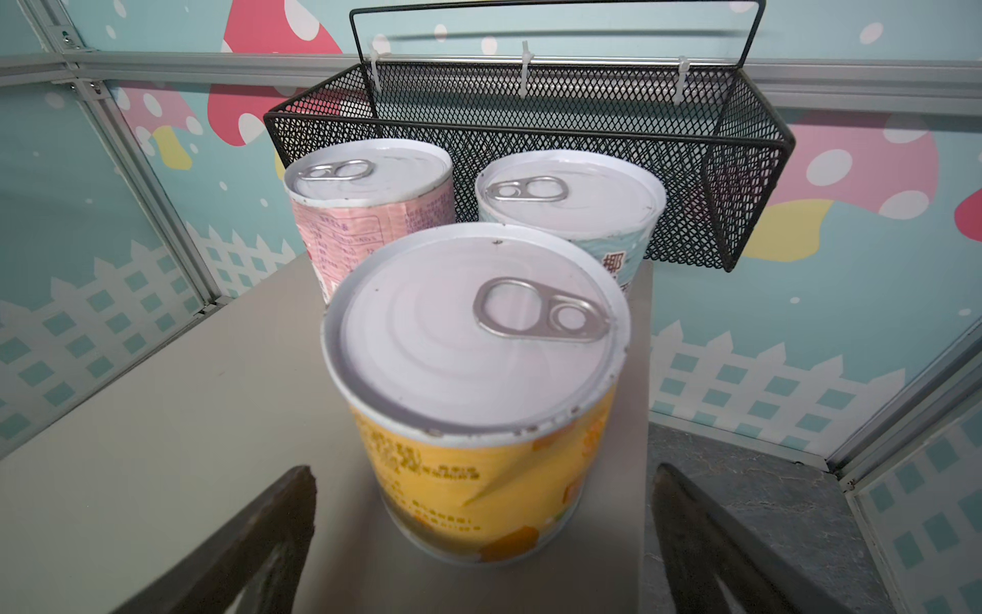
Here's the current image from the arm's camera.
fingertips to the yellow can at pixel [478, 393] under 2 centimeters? no
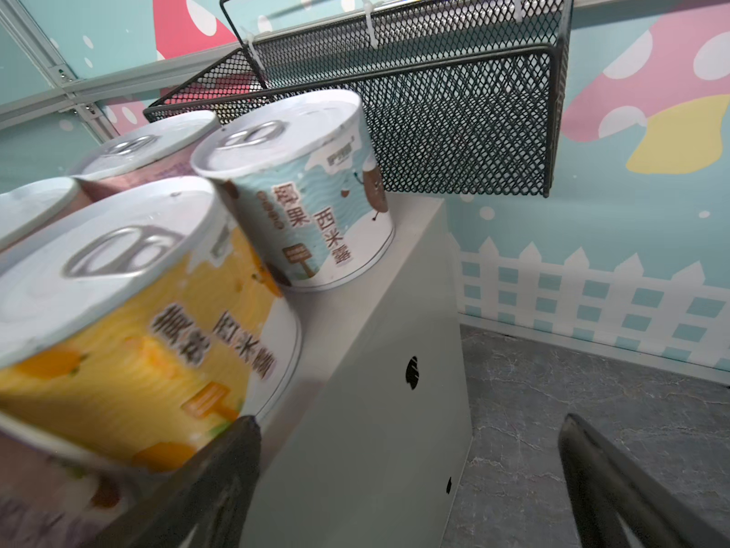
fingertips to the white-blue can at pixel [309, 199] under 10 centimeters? yes
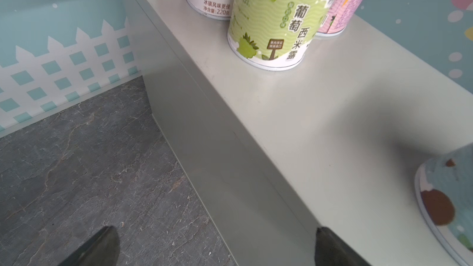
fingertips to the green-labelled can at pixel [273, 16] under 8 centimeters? no
